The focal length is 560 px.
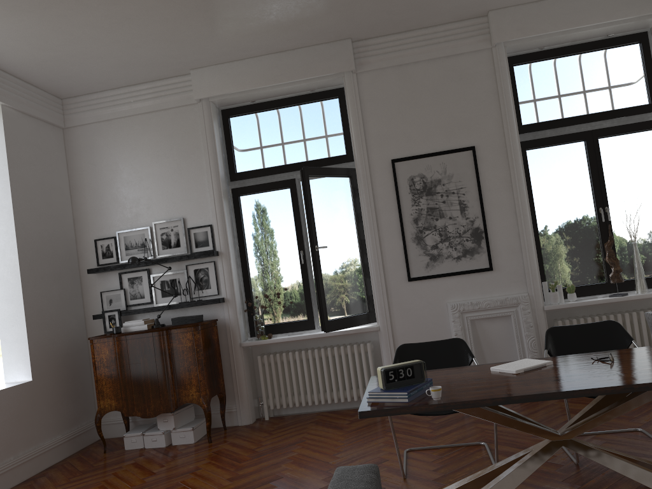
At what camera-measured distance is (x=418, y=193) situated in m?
6.02

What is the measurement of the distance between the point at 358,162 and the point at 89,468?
13.3ft

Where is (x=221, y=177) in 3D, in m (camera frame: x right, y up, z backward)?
(-1.18, 0.89, -6.39)

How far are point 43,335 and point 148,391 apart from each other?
1.25 m

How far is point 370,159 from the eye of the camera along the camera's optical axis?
6114 mm

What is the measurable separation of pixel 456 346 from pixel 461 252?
64.8 inches

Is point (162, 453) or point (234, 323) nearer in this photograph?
point (162, 453)

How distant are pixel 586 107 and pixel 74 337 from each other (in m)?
6.15

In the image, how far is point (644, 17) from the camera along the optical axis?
5725 millimetres

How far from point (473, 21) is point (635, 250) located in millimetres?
2901

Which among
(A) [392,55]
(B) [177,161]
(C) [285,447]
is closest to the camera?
(C) [285,447]

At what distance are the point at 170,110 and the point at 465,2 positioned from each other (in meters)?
3.38

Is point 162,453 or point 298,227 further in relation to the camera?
point 298,227

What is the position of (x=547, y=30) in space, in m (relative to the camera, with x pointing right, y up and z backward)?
(2.25, 2.30, -5.72)

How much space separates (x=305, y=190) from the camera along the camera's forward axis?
592 centimetres

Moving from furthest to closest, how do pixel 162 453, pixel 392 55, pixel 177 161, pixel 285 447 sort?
pixel 177 161 > pixel 392 55 > pixel 162 453 > pixel 285 447

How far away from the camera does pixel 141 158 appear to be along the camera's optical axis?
651cm

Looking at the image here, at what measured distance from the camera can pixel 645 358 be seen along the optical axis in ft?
11.1

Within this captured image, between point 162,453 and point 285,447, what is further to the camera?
point 162,453

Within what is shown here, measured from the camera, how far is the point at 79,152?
6.63 metres

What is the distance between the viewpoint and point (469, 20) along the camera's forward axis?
19.5 feet

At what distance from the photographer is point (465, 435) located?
480 centimetres

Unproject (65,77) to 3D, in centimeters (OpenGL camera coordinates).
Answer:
(-280, 192, -607)
